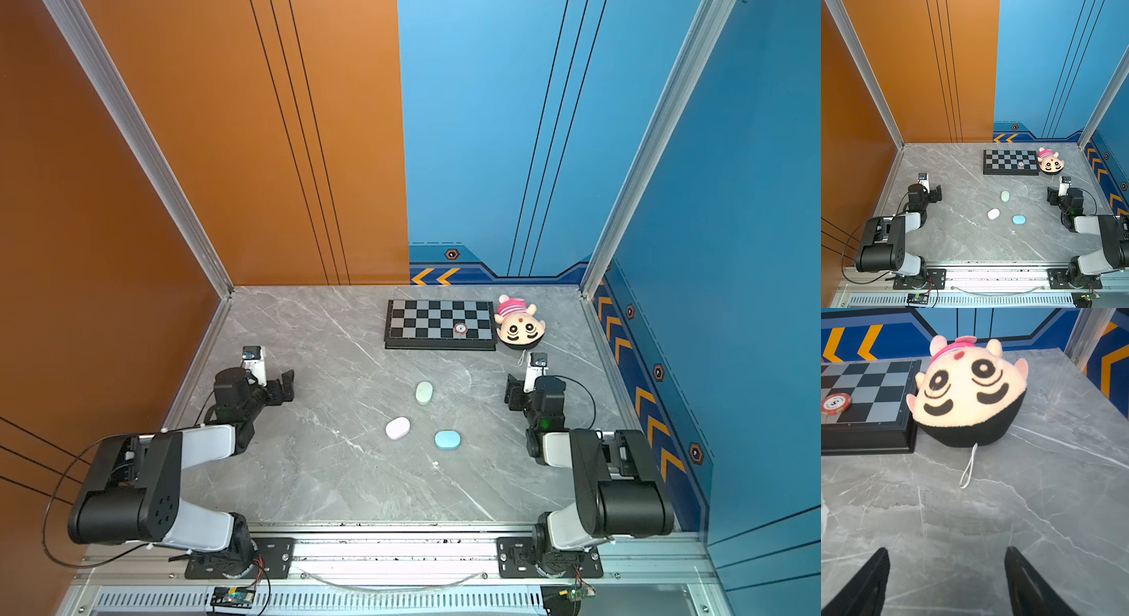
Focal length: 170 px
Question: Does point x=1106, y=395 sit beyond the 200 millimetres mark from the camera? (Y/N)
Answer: Y

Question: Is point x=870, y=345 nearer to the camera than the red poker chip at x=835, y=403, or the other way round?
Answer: The red poker chip at x=835, y=403

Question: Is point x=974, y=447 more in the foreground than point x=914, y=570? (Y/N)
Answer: N

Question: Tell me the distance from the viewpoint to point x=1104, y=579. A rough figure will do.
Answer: 156 millimetres

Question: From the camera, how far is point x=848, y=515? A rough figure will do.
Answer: 158 millimetres

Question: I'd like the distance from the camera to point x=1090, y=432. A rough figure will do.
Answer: 251 millimetres

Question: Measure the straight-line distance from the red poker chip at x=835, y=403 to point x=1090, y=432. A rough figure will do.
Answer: 332 millimetres

